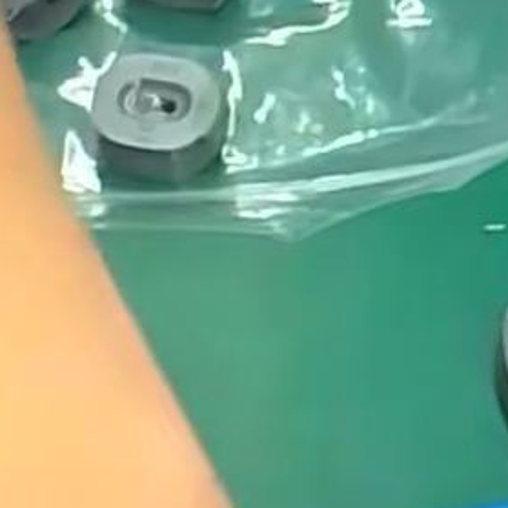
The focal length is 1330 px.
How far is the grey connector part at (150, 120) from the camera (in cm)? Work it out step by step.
Edge pixels: (89, 119), (227, 119)
Real size ≈ 3.1 cm
Apparent size = 227 - 89 = 138 px
Distance = focal length × real size / apparent size = 1330 × 3.1 / 138 = 29.9 cm
